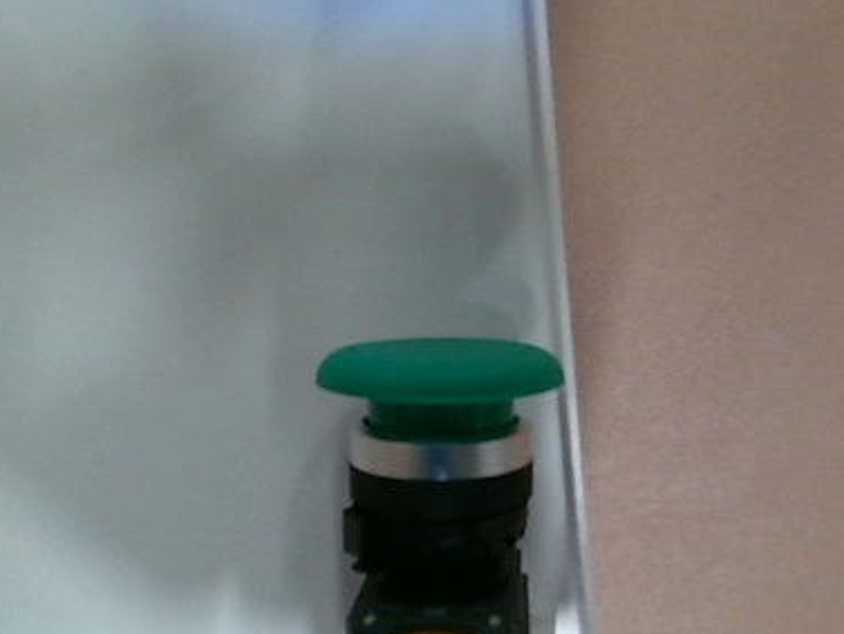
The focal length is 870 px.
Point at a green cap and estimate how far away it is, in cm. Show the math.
Location: (430, 388)
Endpoints: (325, 389), (554, 389)
Size in the image = 554 - 325 = 229 px
True size ≈ 3.4 cm
Depth = focal length * true size / size in the image = 870 * 3.4 / 229 = 12.9 cm
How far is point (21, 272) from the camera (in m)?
0.163
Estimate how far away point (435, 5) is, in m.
0.159
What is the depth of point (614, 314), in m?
0.238
